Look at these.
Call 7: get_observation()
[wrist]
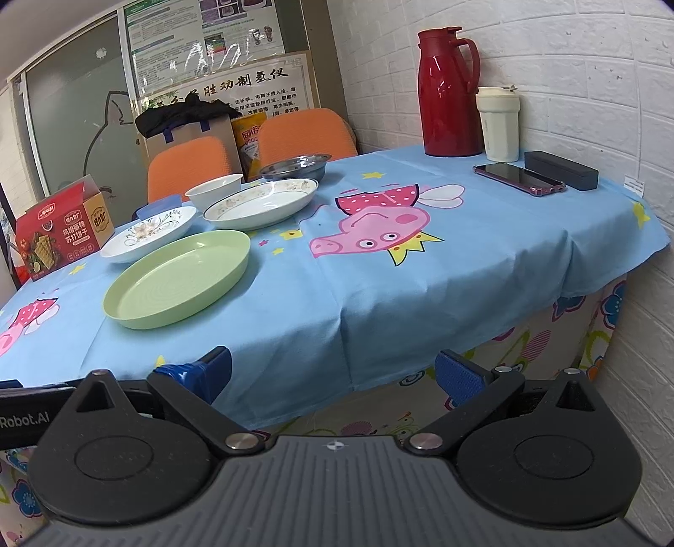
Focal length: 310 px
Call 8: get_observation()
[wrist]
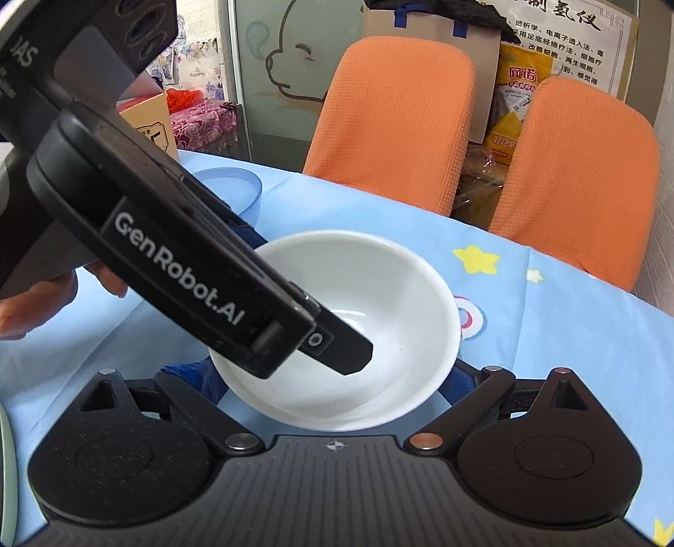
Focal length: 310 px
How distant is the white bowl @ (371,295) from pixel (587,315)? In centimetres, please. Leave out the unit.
19.1
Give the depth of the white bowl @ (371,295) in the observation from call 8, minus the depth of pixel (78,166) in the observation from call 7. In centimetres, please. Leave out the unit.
-112.4
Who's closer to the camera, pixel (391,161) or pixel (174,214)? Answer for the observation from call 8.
pixel (174,214)
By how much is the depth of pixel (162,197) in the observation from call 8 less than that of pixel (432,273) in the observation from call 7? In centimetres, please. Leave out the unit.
19.3
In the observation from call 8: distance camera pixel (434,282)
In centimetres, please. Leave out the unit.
14.7
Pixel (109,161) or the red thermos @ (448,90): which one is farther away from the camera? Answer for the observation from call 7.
pixel (109,161)
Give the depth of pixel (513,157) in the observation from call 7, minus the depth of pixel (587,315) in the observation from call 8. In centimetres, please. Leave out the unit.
33.6
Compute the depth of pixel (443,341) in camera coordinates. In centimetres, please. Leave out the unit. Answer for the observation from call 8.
12.5
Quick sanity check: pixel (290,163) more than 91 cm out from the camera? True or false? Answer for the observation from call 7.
False
